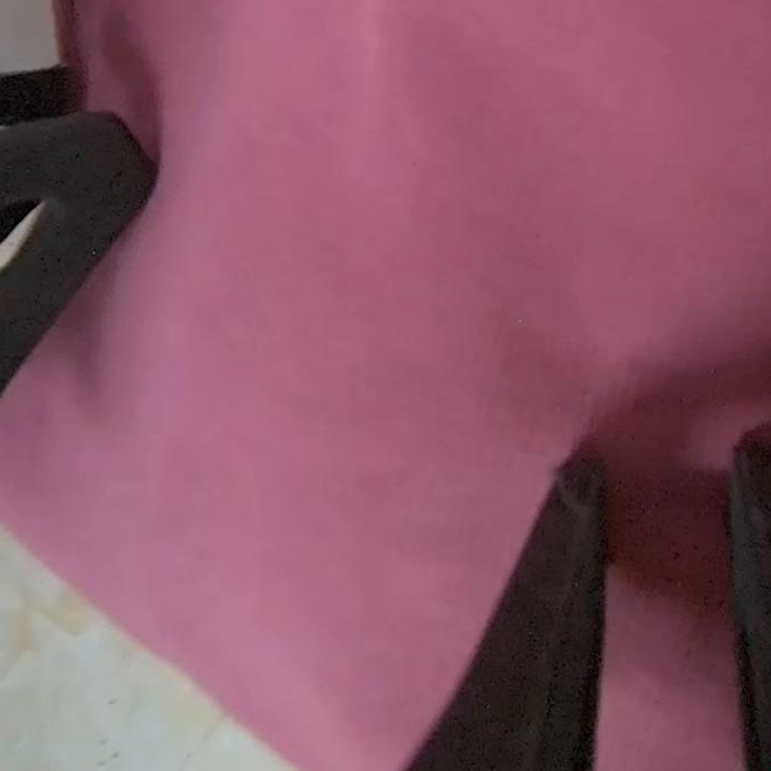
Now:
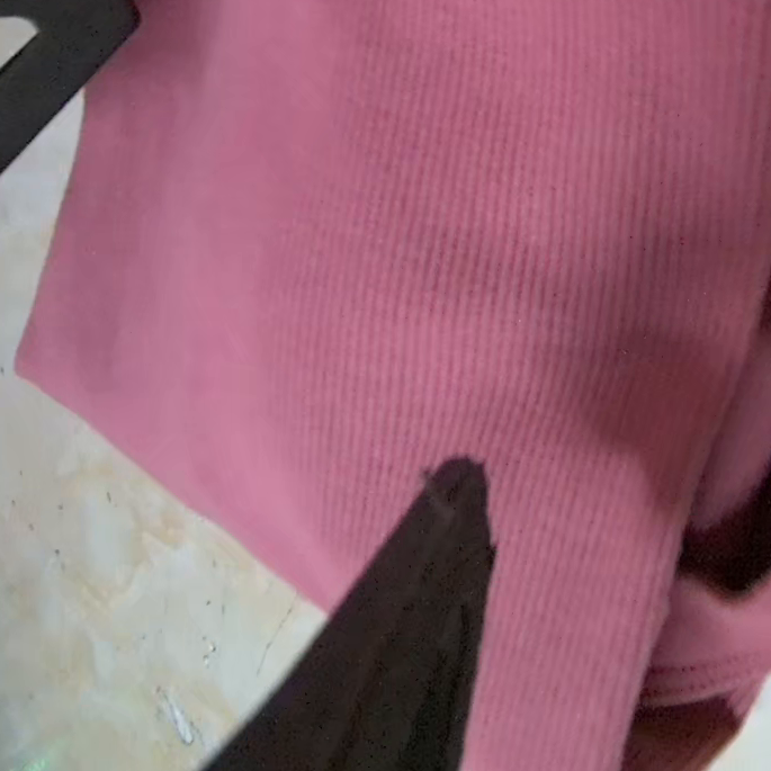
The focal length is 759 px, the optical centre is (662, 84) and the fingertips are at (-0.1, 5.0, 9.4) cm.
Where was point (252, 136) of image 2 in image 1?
[285, 228]
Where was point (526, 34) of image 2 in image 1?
[680, 154]
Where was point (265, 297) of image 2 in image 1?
[296, 429]
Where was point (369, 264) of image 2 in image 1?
[451, 399]
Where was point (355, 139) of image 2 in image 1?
[439, 246]
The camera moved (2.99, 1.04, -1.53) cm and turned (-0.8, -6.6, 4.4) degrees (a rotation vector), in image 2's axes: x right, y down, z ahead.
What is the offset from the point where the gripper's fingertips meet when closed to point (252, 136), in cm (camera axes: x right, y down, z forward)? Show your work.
Match in image 1: (285, 228)
Lens distortion: small
With the camera's turn undone = (285, 228) rotated by (0.8, 6.6, -4.4) degrees = (400, 234)
Parallax in x = 400 - 252 = 148 px
Pixels from centre = 400 - 662 = -262 px
Depth = (focal length · move right - pixels from centre · move ahead) / parallax = (759 · 2.99 - (-262) · (-1.53)) / 148 = (2269.41 - 400.86) / 148 = 1868.55 / 148 = 12.6 cm
Right of the camera = (x - centre x) · depth / focal length = (252 - 662) · 12.6 / 759 = -6.8 cm
Down from the camera = (y - centre y) · depth / focal length = (136 - 84) · 12.6 / 759 = 0.9 cm
From the fingertips = (right, down, depth) - fingertips = (-6.8, 0.9, 12.6) - (-0.1, 5.0, 9.4) = (-6.7, -4.1, 3.2) cm
Would the fingertips close on that exact spot? no
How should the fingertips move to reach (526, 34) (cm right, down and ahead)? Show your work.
Match in image 1: (680, 154)
Lens distortion: small
With the camera's turn undone = (680, 154) rotated by (0.8, 6.6, -4.4) degrees = (773, 139)
Parallax in x = 773 - 526 = 247 px
Pixels from centre = 773 - 662 = 111 px
Depth = (focal length · move right - pixels from centre · move ahead) / parallax = (759 · 2.99 - 111 · (-1.53)) / 247 = (2269.41 - (-169.83)) / 247 = 2439.24 / 247 = 9.9 cm
Right of the camera = (x - centre x) · depth / focal length = (526 - 662) · 9.9 / 759 = -1.8 cm
Down from the camera = (y - centre y) · depth / focal length = (34 - 84) · 9.9 / 759 = -0.7 cm
From the fingertips = (right, down, depth) - fingertips = (-1.8, -0.7, 9.9) - (-0.1, 5.0, 9.4) = (-1.7, -5.7, 0.5) cm
Would the fingertips close on that exact spot? no
